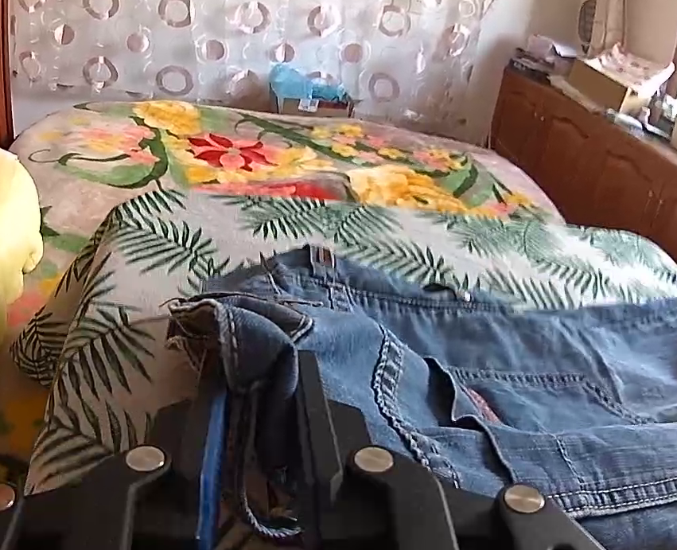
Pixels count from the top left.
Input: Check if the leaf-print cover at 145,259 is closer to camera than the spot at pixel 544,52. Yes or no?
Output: Yes
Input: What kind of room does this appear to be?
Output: It appears to be a bedroom.
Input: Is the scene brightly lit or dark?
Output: Brightly lit
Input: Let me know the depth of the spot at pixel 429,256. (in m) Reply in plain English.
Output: Its depth is about 0.4 m.
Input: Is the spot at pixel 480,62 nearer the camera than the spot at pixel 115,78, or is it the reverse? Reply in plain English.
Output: The spot at pixel 115,78 is closer to the camera.
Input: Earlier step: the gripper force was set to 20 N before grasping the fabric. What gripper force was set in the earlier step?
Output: 20 N
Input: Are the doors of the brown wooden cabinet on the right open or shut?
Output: Shut
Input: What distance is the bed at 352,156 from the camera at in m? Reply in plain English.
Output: Looks like 1.3 m.
